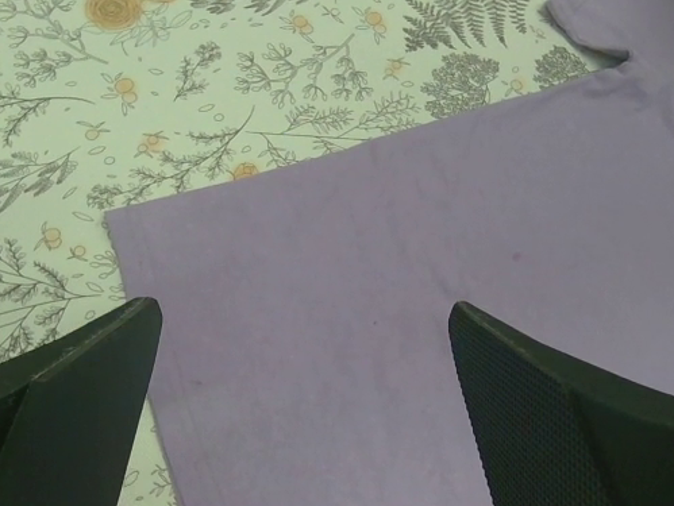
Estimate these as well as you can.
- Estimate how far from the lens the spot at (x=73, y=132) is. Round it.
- 0.34 m.
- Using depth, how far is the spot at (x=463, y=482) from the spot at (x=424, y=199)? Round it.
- 0.19 m.
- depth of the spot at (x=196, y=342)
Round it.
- 0.32 m.
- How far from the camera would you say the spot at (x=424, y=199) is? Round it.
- 0.38 m.
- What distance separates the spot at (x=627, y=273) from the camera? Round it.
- 0.39 m.
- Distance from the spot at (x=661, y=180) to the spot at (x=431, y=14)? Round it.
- 0.22 m.
